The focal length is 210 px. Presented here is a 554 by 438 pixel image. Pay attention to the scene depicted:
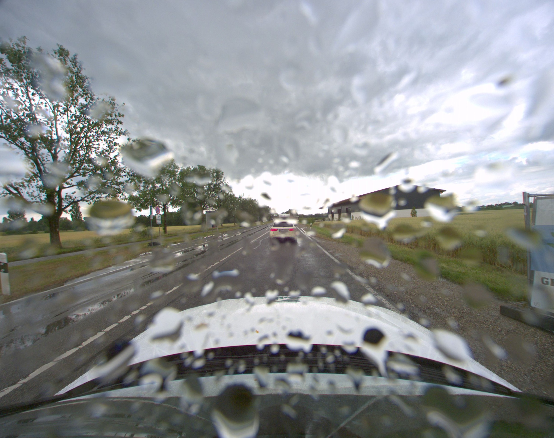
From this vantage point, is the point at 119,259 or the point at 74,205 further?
the point at 74,205

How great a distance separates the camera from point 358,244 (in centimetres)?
1169

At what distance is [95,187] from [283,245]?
1601cm

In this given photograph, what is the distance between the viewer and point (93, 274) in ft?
22.5

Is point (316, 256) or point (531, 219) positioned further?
point (316, 256)

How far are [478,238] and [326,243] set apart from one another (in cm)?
686

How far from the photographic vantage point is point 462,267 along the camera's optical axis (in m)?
6.60

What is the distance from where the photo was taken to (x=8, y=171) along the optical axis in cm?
1396

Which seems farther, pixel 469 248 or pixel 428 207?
pixel 428 207

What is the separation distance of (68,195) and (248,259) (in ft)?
64.7

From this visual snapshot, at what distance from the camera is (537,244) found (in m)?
3.22

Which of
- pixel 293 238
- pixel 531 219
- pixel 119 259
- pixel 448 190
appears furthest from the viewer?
pixel 448 190

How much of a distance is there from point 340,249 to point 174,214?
140 feet

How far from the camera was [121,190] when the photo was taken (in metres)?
16.6

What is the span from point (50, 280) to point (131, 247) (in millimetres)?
9942

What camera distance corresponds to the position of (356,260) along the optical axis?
24.6 ft

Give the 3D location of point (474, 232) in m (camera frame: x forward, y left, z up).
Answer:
(8.74, -8.17, -0.60)

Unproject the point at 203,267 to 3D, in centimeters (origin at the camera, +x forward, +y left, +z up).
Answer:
(684, 255, -161)

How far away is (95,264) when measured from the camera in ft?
29.7

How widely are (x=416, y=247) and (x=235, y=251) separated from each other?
9409mm

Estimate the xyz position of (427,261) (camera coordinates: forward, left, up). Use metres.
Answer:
(6.86, -4.86, -1.43)

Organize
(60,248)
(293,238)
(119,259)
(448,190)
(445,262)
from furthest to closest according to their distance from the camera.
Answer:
(448,190), (60,248), (293,238), (119,259), (445,262)

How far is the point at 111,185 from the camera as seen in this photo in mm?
14749
